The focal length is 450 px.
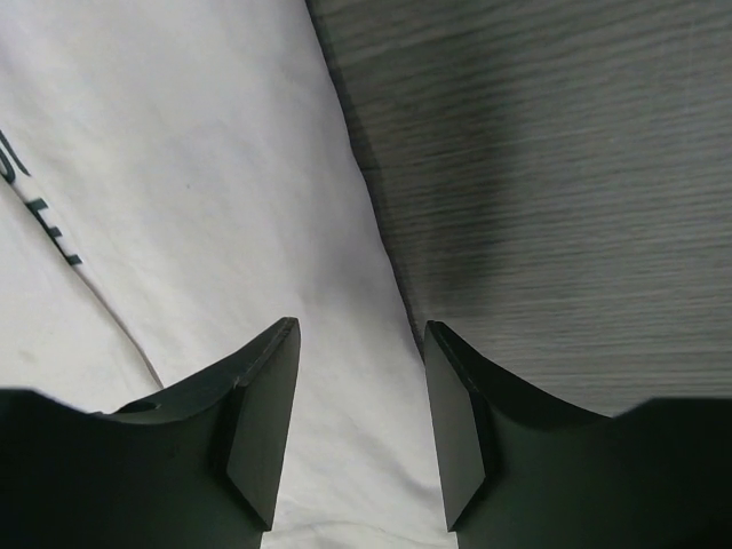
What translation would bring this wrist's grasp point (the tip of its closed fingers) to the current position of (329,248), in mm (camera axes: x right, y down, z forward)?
(-11, -27, 9)

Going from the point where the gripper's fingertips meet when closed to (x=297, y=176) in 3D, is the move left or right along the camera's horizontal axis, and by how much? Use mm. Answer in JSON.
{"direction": "left", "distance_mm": 20}

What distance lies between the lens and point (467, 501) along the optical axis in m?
0.08

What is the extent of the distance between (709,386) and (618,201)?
0.07m

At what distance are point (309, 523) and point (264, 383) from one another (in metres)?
0.19

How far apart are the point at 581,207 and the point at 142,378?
21.0cm

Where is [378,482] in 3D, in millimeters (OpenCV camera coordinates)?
(5, 100, 213)

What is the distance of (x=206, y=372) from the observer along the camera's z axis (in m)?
0.09

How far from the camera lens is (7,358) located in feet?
0.80

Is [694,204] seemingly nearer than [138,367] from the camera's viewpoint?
Yes

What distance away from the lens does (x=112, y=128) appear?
0.515 ft

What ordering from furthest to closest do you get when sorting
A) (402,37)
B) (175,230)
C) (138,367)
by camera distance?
(138,367), (175,230), (402,37)

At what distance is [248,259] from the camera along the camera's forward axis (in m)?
0.17

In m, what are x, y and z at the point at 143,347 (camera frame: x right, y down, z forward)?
(-0.106, 0.035, 0.210)

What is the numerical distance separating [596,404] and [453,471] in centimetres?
9.2

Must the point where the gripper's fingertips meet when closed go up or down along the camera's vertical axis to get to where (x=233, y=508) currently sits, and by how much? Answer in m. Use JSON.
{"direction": "down", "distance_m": 0.024}

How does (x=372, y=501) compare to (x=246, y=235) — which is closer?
(x=246, y=235)

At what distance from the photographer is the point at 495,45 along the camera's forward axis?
11.6 centimetres

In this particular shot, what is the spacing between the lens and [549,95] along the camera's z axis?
0.12m

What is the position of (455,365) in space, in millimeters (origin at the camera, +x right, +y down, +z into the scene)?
(19, 20, 98)

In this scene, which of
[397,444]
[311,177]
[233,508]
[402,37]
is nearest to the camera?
[233,508]

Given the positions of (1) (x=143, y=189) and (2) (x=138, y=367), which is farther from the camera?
(2) (x=138, y=367)

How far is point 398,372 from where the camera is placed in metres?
0.18

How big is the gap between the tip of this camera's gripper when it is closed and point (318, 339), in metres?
0.04

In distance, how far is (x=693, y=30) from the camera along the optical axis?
10.5 cm

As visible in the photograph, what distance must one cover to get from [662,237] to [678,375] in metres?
0.05

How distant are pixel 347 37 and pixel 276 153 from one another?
0.04 m
